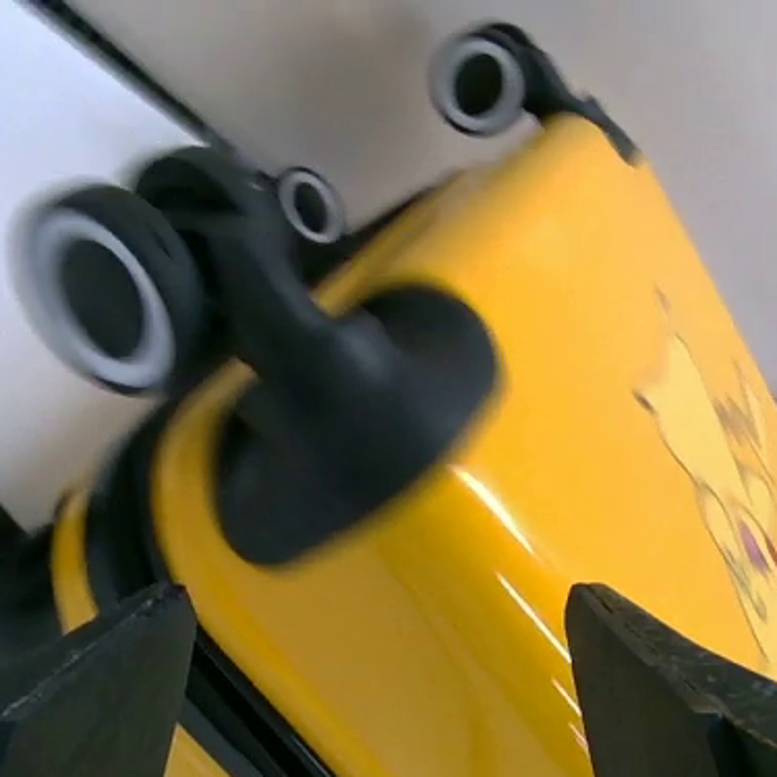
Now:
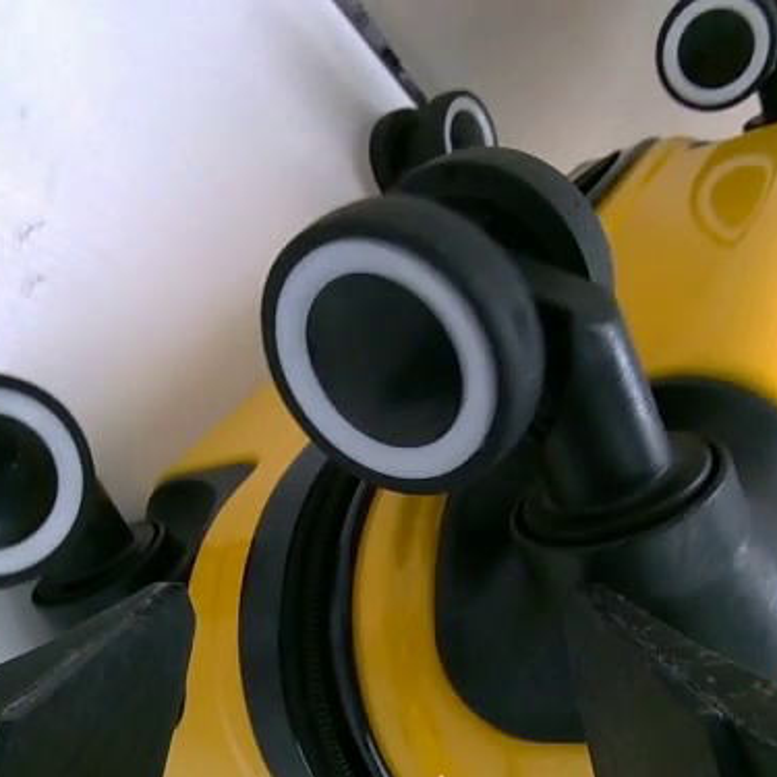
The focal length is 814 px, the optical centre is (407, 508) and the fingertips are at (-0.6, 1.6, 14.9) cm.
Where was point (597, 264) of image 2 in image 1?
[253, 205]
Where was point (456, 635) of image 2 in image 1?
[226, 508]
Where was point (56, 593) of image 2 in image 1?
out of view
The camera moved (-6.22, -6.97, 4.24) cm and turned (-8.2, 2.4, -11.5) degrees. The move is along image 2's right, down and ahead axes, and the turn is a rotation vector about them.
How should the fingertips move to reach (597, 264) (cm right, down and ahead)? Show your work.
Match in image 1: (253, 205)
Lens distortion: small
With the camera's turn undone = (253, 205) rotated by (8.2, -2.4, 11.5) degrees = (286, 31)
Shift in x = 286 − 597 = -311 px
Pixels from centre = 286 − 407 = -121 px
Depth = (focal length × move right − pixels from centre × move ahead) / shift = (814 × (-6.22) − (-121) × 4.24) / (-311) = (-5063.08 − (-513.04)) / (-311) = -4550.04 / (-311) = 14.6 cm
Right of the camera = (x − centre x) × depth / focal length = (597 − 407) × 14.6 / 814 = 3.4 cm
Down from the camera = (y − centre y) × depth / focal length = (264 − 508) × 14.6 / 814 = -4.4 cm
From the fingertips = (right, down, depth) − fingertips = (3.4, -4.4, 14.6) − (-0.6, 1.6, 14.9) = (4.0, -6.0, -0.3) cm
Would the fingertips close on that exact spot? no
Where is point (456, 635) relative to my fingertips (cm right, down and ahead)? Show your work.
Match in image 1: (226, 508)
Lens distortion: small
With the camera's turn undone = (226, 508) rotated by (8.2, -2.4, 11.5) degrees = (203, 350)
Shift in y = 350 − 635 = -285 px
Pixels from centre = 350 − 508 = -158 px
Depth = (focal length × move down − pixels from centre × move ahead) / shift = (814 × (-6.97) − (-158) × 4.24) / (-285) = (-5673.58 − (-669.92)) / (-285) = -5003.66 / (-285) = 17.6 cm
Right of the camera = (x − centre x) × depth / focal length = (456 − 407) × 17.6 / 814 = 1.1 cm
Down from the camera = (y − centre y) × depth / focal length = (635 − 508) × 17.6 / 814 = 2.7 cm
From the fingertips = (right, down, depth) − fingertips = (1.1, 2.7, 17.6) − (-0.6, 1.6, 14.9) = (1.7, 1.1, 2.7) cm
Would the fingertips close on that exact spot? no
